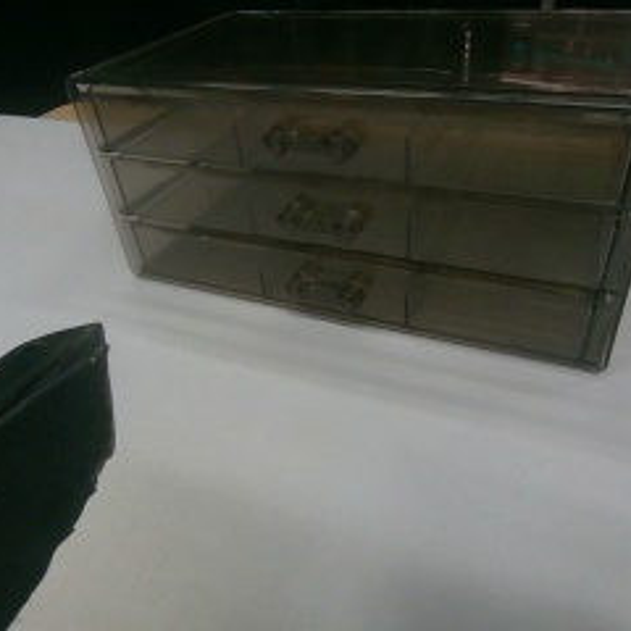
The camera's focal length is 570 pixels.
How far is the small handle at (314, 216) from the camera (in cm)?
23.8
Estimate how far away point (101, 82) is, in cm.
23.8
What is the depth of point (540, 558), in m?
0.170
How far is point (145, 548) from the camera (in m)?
0.184
